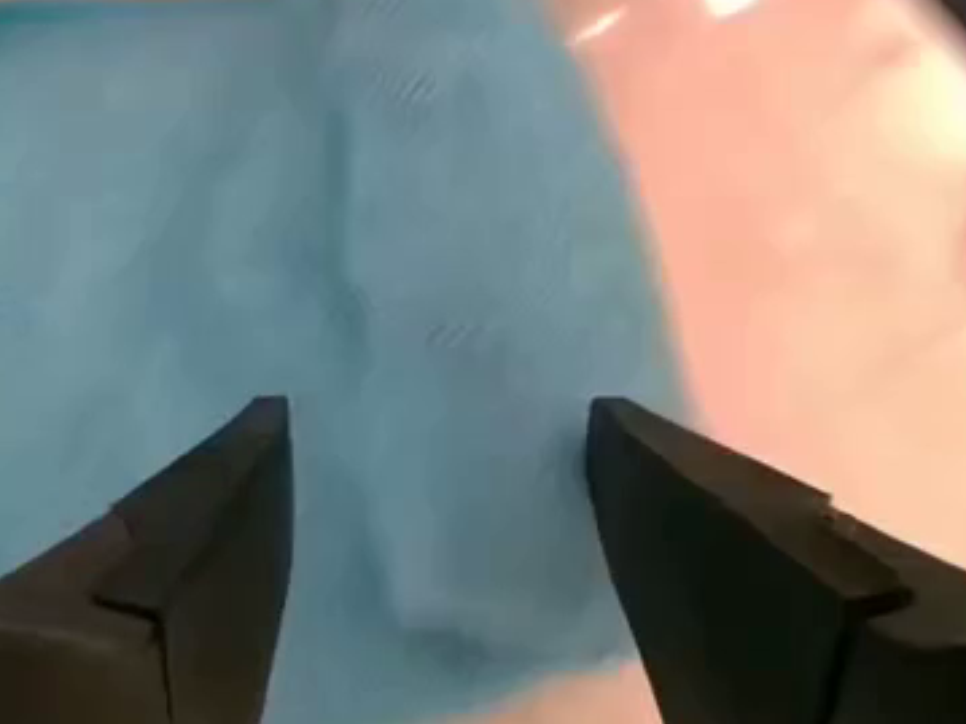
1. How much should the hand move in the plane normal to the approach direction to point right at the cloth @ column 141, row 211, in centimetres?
5.2cm left / 1.6cm up
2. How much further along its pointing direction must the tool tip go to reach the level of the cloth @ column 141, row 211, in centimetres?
approx. 6.1cm
